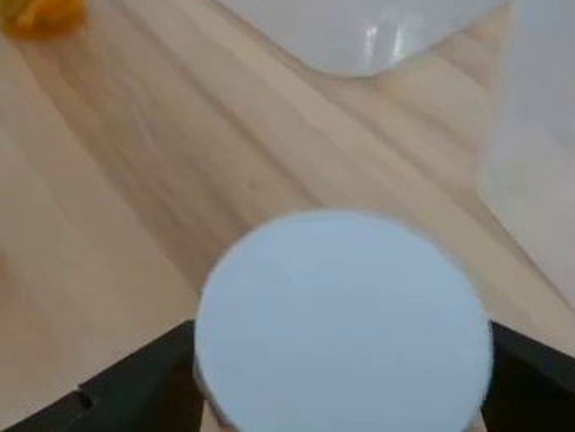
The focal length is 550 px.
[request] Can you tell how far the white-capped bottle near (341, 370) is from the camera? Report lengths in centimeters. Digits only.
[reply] 7.9
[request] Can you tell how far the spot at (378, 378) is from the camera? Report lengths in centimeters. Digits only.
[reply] 7.8
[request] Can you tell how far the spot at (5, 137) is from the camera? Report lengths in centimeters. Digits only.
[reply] 19.9
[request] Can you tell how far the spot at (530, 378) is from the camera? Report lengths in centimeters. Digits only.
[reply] 8.2
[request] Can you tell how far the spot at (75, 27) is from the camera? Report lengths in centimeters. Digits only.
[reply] 24.1
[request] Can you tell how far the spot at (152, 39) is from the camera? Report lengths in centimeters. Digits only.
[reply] 23.8
